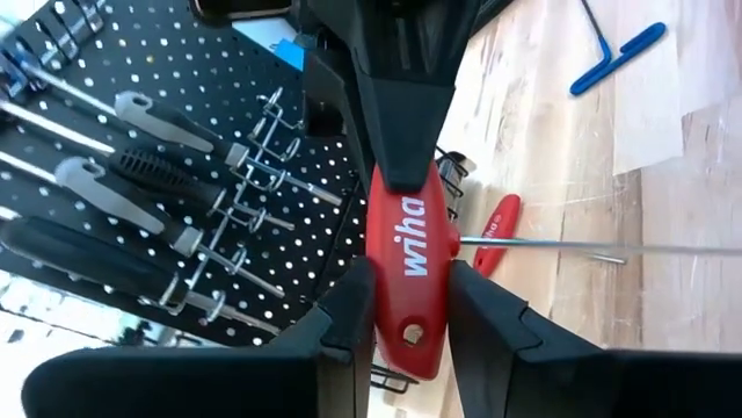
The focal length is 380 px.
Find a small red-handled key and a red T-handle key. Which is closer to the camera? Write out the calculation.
Small red-handled key: pixel (501, 226), depth: about 32.5 cm
Red T-handle key: pixel (410, 231), depth: about 9.9 cm
Comparison: 9.9 < 32.5
Answer: red T-handle key
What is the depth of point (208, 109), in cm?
37.5
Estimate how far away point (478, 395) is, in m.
0.077
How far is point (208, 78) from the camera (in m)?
0.384
